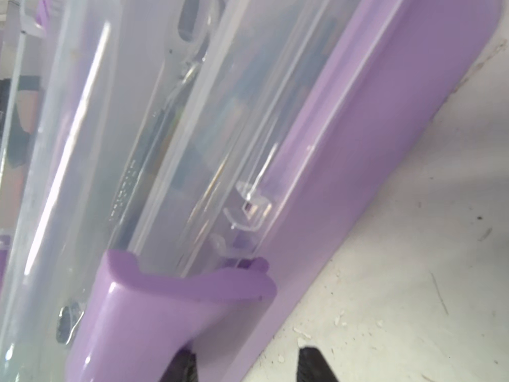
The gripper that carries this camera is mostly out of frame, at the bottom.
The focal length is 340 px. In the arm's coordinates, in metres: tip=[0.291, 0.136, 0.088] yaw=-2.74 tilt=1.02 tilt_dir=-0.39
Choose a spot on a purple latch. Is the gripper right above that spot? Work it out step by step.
Purple latch: pixel (173, 312)
Going straight down, the gripper lands at: (382, 329)
Error right in the picture ≈ -0.002 m
Error up in the picture ≈ 0.016 m
Picture right, in the arm's axes = (cos(yaw), sin(yaw)) = (cos(-2.74), sin(-2.74)) = (-0.920, -0.391)
Picture up, in the arm's axes = (-sin(yaw), cos(yaw)) = (0.391, -0.920)
Move = error right × picture right + error up × picture up = -0.002 × (-0.920, -0.391) + 0.016 × (0.391, -0.920) = (0.008, -0.014) m
Goal = tip + move = (0.291, 0.136) + (0.008, -0.014) = (0.299, 0.122) m
Length of the move = √(0.008² + (-0.014)²) = 0.016 m
Lined up (within 0.02 m)? 0.016 < 0.02, so yes
